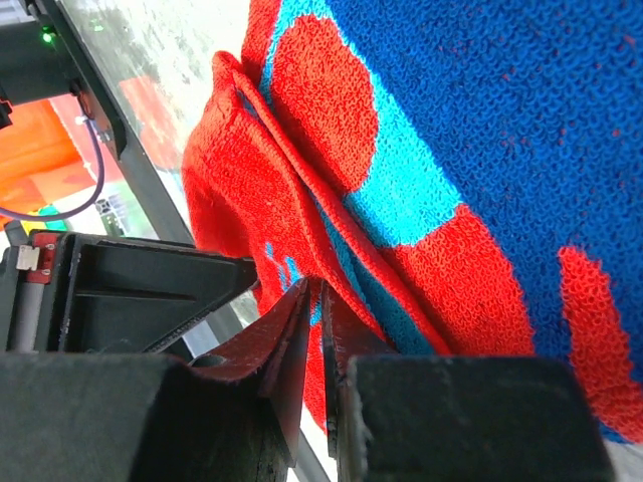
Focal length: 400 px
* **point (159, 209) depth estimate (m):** 0.366
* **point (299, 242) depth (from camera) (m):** 0.138
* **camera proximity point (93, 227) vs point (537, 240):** point (537, 240)
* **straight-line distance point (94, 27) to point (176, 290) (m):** 0.217
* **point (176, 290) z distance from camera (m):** 0.184
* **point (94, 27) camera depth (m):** 0.275
